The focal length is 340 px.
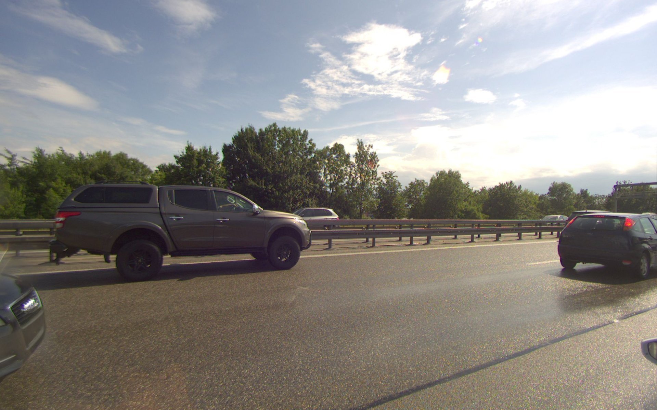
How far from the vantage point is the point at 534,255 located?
10.8 meters

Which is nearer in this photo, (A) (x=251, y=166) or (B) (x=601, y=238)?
(B) (x=601, y=238)

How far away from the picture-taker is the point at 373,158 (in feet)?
148

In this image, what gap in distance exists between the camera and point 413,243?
44.9 ft

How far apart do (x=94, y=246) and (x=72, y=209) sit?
2.43 ft

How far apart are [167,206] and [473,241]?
12.5 metres

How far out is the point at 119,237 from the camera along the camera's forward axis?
6.55 meters

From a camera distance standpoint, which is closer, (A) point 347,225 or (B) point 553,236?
(B) point 553,236

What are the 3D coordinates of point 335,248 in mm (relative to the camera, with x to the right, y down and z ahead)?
(174, 1384, 11738)

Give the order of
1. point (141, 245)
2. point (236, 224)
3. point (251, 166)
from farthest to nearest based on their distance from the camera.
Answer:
point (251, 166) → point (236, 224) → point (141, 245)

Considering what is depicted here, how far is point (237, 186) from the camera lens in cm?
3605

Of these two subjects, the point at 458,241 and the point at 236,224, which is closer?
the point at 236,224

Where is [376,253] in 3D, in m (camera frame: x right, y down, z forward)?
(1.43, 1.39, 10.66)

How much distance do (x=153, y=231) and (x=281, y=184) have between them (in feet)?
95.2

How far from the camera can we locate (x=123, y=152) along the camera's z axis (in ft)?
208

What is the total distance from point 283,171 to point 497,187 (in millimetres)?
42505

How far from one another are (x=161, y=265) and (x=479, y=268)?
754cm

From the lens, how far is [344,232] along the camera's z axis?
40.7 feet

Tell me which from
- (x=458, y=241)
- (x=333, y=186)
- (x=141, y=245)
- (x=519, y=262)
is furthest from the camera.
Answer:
(x=333, y=186)

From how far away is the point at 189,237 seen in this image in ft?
22.8

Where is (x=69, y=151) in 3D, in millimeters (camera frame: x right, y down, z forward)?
(-46066, -9561, 59475)

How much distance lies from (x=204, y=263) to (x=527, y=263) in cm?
852

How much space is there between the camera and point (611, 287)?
7.36m
